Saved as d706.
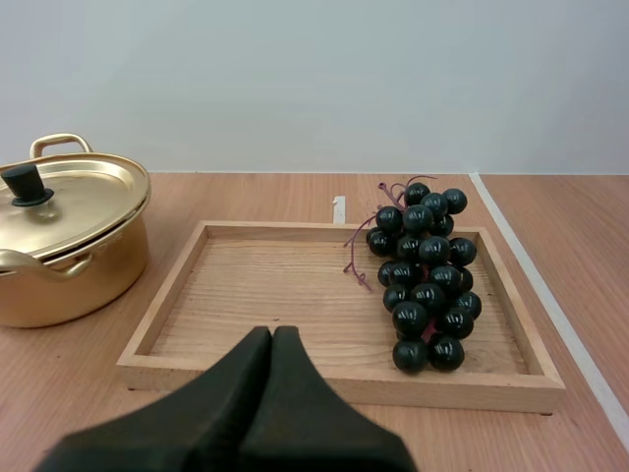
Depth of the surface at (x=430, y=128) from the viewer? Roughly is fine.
44 centimetres
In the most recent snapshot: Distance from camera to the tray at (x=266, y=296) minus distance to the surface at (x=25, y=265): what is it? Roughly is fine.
7 centimetres
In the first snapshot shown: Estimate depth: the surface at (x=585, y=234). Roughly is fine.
36 centimetres
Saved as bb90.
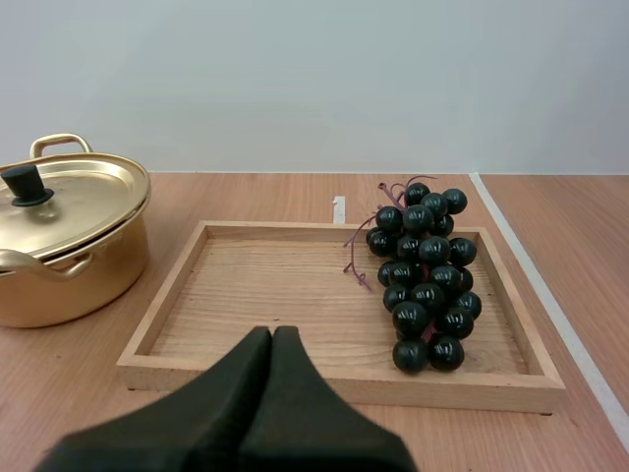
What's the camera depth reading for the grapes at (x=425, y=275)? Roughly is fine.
26 centimetres
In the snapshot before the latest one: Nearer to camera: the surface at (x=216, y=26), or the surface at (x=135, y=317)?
the surface at (x=135, y=317)
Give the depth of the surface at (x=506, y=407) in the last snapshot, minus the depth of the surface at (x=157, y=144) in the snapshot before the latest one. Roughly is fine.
-25 centimetres
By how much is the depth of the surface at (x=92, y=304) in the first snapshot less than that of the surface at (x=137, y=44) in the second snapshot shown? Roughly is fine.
12 centimetres
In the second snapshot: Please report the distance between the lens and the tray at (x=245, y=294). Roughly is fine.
30 centimetres
